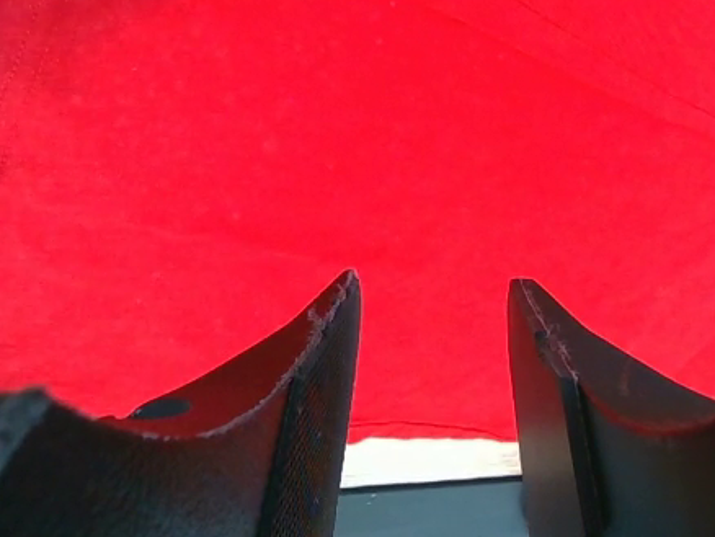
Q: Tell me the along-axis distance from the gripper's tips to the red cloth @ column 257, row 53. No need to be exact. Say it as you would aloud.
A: Ten centimetres.
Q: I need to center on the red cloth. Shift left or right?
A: Left.
